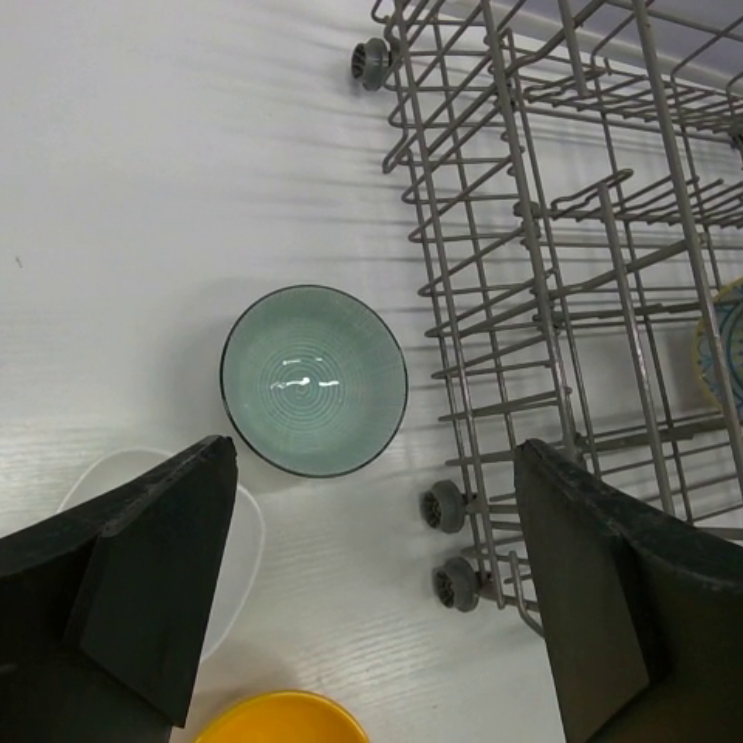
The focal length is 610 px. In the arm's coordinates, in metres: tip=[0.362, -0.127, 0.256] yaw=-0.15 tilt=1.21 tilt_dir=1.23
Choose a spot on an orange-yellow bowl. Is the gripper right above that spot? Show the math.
Orange-yellow bowl: pixel (280, 715)
Going straight down, the gripper lands at: (211, 506)
Gap right in the picture ~ 0.038 m
Gap up in the picture ~ -0.111 m
Picture right, in the arm's axes = (cos(yaw), sin(yaw)) = (cos(-0.15), sin(-0.15)) = (0.989, -0.149)
Picture up, in the arm's axes = (-sin(yaw), cos(yaw)) = (0.149, 0.989)
Move = gap right * picture right + gap up * picture up = 0.038 * (0.989, -0.149) + (-0.111) * (0.149, 0.989) = (0.021, -0.115) m
New position = tip + move = (0.362, -0.127) + (0.021, -0.115) = (0.383, -0.242) m
Distance to move = sqrt(0.021**2 + (-0.115)**2) = 0.117 m
Lined up (within 0.02 m)? 0.117 >= 0.02, so no
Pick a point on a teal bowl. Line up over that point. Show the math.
Teal bowl: pixel (311, 362)
Going straight down, the gripper lands at: (211, 506)
Gap right in the picture ~ 0.052 m
Gap up in the picture ~ 0.089 m
Picture right, in the arm's axes = (cos(yaw), sin(yaw)) = (cos(-0.15), sin(-0.15)) = (0.989, -0.149)
Picture up, in the arm's axes = (-sin(yaw), cos(yaw)) = (0.149, 0.989)
Move = gap right * picture right + gap up * picture up = 0.052 * (0.989, -0.149) + 0.089 * (0.149, 0.989) = (0.065, 0.080) m
New position = tip + move = (0.362, -0.127) + (0.065, 0.080) = (0.427, -0.047) m
Distance to move = sqrt(0.065**2 + 0.080**2) = 0.103 m
Already lined up (within 0.02 m)? 0.103 >= 0.02, so no
